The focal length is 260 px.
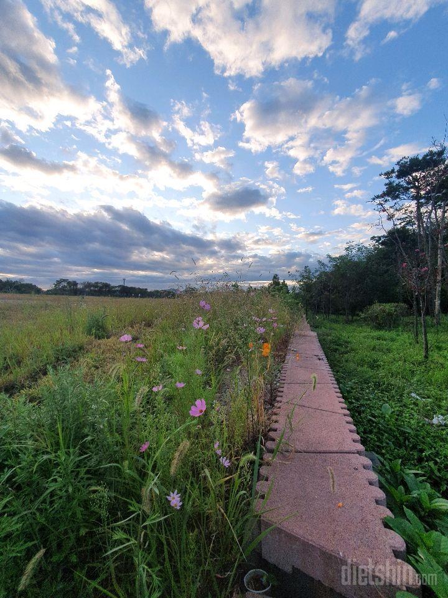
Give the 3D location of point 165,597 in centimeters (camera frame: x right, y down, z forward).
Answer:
(-21, 105, 91)

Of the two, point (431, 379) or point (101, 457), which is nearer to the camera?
point (101, 457)

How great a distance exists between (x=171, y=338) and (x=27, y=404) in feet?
7.36

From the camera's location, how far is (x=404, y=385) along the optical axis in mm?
3625

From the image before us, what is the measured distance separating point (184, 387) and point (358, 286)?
572 inches

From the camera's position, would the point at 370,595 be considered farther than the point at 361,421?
No

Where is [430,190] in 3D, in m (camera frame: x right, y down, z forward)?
(8.43, -4.43, 10.46)

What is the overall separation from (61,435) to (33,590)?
17.7 inches

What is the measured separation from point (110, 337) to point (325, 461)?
4198 mm

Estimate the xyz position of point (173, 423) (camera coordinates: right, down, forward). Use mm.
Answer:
(-292, 714, 1477)

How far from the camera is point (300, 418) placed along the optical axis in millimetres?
2023

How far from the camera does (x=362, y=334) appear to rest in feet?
26.3

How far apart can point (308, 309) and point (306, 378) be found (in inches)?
481

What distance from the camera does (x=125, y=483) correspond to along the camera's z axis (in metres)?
1.18

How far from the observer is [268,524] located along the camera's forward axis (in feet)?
3.70

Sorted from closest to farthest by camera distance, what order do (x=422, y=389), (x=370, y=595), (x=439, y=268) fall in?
1. (x=370, y=595)
2. (x=422, y=389)
3. (x=439, y=268)

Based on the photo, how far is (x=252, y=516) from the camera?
1.07 m

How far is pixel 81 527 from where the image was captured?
0.98 m

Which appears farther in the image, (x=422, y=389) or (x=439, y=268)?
(x=439, y=268)

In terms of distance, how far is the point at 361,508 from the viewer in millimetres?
1189

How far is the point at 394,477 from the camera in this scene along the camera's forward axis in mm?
1806

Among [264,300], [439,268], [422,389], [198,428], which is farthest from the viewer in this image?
[439,268]

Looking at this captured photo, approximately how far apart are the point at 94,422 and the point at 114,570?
0.53 meters
